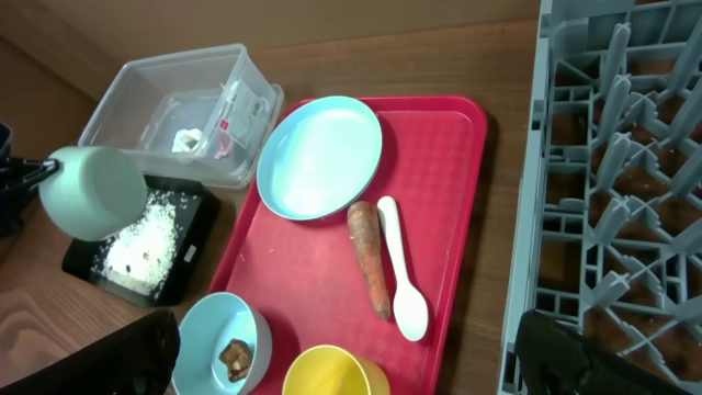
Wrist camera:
Taking the point where the gripper's fingers meet when closed as the origin, give the x, y, z location of the carrot in centimetres along the camera axes, x forward, y right, z down.
(29.0, 1.7, -1.2)
Using a camera-centered coordinate system with x forward, y right, z down, where is the yellow cup, in centimetres?
(31.2, -1.7, 15.4)
